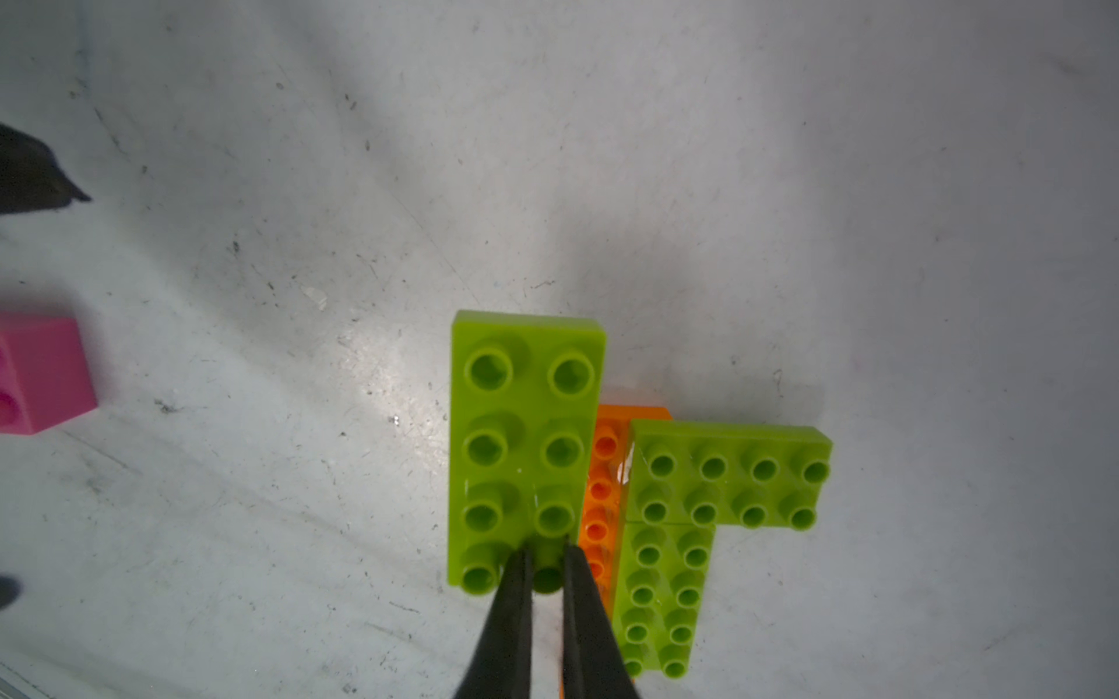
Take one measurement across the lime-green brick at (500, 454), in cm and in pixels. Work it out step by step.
Physical size: about 3.2 cm
Edge pixels: (449, 451), (589, 461)
Size in pixels = sqrt((589 - 449)^2 + (461 - 451)^2) = 140 px
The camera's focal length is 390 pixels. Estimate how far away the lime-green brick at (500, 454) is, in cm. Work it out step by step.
Depth = focal length * physical size / size in pixels = 390 * 3.2 / 140 = 8.9 cm
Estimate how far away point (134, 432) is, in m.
0.142
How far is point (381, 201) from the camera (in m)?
0.122
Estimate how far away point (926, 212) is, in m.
0.126
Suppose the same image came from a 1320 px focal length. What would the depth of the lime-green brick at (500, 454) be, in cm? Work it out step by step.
Depth = focal length * physical size / size in pixels = 1320 * 3.2 / 140 = 30.2 cm
